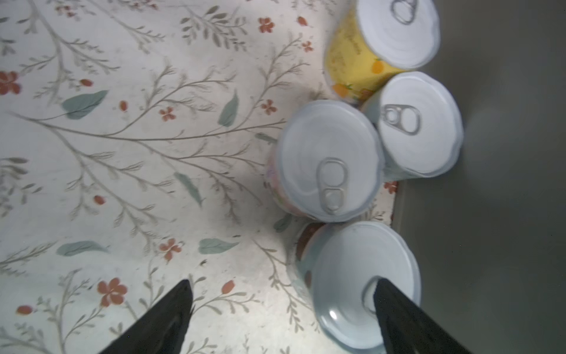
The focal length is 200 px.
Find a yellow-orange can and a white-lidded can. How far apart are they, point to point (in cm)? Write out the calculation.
Yellow-orange can: at (386, 39), depth ≈ 15.1 cm
White-lidded can: at (413, 112), depth ≈ 14.7 cm
Difference in the image plane ≈ 5.6 cm
Depth difference = 15.1 - 14.7 = 0.4 cm
Distance = √(difference in the image plane² + depth difference²) = √(5.6² + 0.4²) = 5.6 cm
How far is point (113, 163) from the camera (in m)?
0.155
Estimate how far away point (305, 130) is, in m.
0.127
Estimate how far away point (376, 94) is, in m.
0.150
